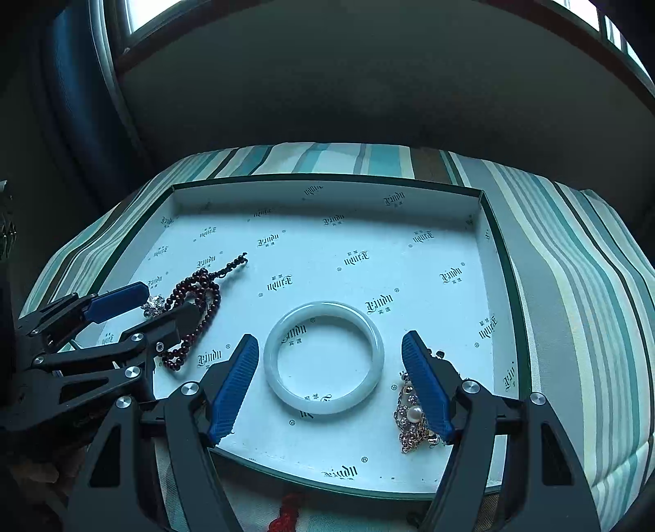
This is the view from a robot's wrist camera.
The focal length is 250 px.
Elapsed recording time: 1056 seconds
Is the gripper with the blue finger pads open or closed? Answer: The gripper is open, with its blue-padded fingers spread apart.
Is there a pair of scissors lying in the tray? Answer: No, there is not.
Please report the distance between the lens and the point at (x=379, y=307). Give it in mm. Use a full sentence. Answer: Seen from the camera, the point at (x=379, y=307) lies at a depth of 160 millimetres.
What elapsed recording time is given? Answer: The elapsed recording time given is 1056 seconds.
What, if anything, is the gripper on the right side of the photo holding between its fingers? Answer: The gripper on the right is not visibly holding anything between its fingers.
